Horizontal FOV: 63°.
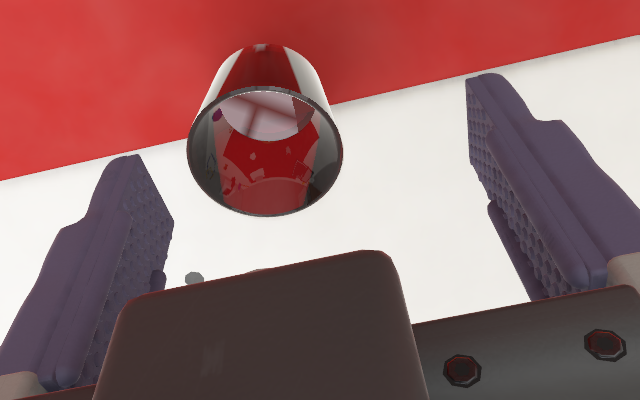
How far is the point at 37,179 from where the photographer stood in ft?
0.833

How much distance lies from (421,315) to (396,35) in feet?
0.618

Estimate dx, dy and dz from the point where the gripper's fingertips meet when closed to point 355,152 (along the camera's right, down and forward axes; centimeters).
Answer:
(2.1, -1.0, 9.8)

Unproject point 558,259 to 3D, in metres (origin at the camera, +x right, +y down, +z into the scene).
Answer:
(0.042, 0.010, 0.092)

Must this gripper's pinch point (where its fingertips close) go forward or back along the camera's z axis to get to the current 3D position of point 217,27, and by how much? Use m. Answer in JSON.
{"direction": "forward", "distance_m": 0.050}

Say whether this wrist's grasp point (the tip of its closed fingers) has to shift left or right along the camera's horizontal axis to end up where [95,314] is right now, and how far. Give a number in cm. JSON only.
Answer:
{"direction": "left", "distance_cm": 4.3}

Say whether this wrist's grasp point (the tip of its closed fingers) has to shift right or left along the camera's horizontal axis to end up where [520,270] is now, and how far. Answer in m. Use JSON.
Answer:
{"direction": "right", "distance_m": 0.049}

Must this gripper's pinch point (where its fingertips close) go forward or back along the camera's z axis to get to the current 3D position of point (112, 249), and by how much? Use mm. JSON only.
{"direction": "back", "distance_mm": 36}

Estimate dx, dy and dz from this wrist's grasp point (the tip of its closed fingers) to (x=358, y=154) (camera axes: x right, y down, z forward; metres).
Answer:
(0.022, -0.009, 0.099)

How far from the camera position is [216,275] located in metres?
0.301

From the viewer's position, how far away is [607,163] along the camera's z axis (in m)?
0.269

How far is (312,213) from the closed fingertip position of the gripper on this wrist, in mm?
121

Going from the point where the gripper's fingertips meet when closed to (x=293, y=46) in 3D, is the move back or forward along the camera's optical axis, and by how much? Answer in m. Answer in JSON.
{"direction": "forward", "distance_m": 0.056}

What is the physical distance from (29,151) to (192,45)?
0.304 feet

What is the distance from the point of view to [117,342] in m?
0.054

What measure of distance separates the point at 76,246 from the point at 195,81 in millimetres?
116

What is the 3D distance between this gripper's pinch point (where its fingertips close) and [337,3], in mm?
79

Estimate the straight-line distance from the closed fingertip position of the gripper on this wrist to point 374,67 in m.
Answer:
0.081

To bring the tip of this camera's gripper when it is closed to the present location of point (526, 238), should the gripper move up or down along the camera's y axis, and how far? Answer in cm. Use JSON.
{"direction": "down", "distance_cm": 2.2}

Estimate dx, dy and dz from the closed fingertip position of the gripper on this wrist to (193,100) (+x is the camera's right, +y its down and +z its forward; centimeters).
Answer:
(-5.1, -3.0, 6.8)
